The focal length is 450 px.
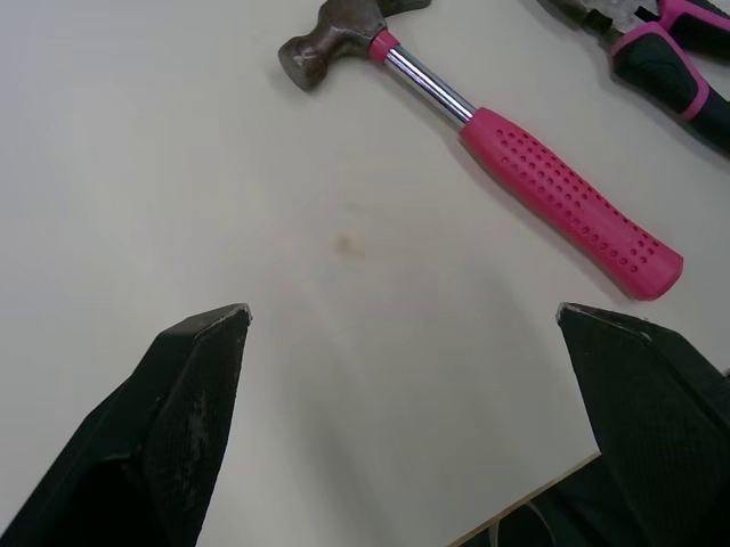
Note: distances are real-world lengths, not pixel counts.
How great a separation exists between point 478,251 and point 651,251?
65 millimetres

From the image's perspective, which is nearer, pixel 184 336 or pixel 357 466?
pixel 184 336

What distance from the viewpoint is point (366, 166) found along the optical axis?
18.9 centimetres

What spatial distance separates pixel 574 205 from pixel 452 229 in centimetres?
4.8

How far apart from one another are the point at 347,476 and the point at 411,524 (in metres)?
0.030

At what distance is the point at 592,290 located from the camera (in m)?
0.181

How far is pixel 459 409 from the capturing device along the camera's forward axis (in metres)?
0.172

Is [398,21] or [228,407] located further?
[398,21]

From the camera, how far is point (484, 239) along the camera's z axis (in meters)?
0.184

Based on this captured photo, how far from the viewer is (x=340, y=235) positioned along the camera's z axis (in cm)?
18.4

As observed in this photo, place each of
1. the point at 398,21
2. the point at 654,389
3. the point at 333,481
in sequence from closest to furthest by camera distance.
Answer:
the point at 654,389 < the point at 333,481 < the point at 398,21

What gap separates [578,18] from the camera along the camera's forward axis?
0.196 meters

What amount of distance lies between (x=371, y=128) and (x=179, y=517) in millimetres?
164

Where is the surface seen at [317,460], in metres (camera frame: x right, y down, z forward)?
(-0.019, 0.070, 0.169)

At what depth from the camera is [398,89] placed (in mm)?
194

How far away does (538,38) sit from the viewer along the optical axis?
0.663 ft

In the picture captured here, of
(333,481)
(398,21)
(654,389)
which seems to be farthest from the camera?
(398,21)

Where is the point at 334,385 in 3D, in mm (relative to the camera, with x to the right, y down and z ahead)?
(-12, 42, 174)

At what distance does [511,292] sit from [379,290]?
0.053 m

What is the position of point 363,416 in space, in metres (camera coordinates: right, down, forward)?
(-0.001, 0.054, 0.172)

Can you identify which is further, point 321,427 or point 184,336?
point 321,427

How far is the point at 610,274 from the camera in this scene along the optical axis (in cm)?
18.1

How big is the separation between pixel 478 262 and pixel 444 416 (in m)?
0.062
